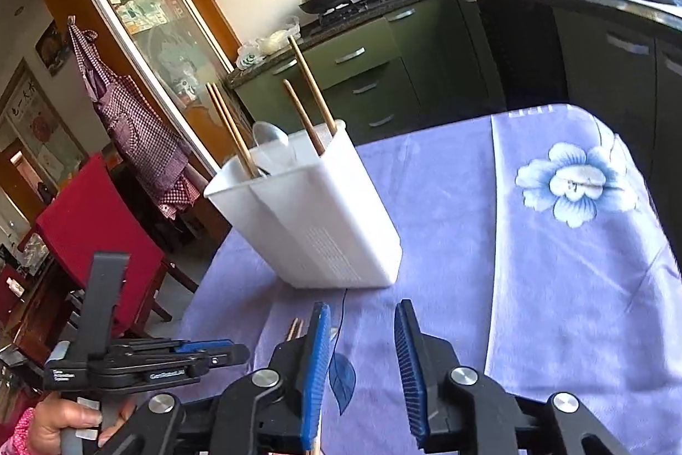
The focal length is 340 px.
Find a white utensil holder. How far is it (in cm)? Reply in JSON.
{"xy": [317, 219], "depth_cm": 27.4}
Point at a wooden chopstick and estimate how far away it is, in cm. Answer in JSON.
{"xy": [326, 115], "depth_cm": 26.6}
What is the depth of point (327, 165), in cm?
23.7
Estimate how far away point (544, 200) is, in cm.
31.3
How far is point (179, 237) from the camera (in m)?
2.37
